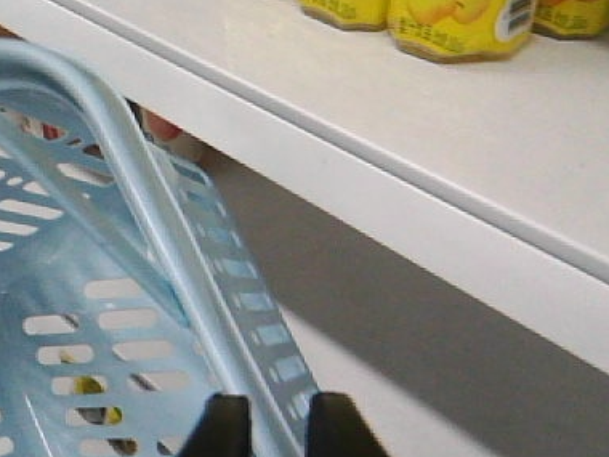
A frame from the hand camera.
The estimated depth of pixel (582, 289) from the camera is 27.4cm.
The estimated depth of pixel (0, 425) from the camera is 31.3cm.
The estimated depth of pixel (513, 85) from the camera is 37.6cm.
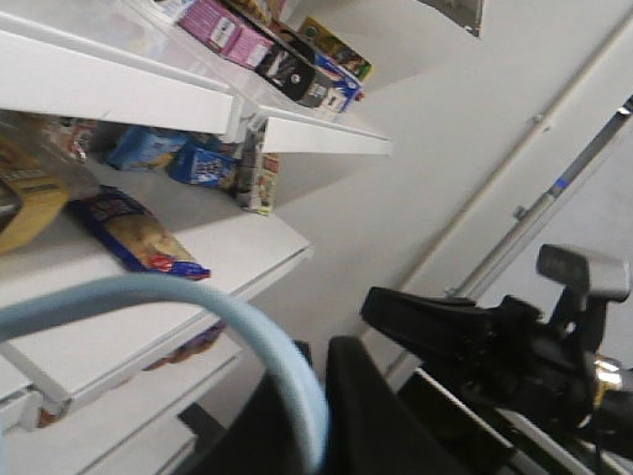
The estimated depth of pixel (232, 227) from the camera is 112.7cm.
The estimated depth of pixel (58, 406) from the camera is 54.9cm.
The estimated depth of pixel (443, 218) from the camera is 143.0cm.
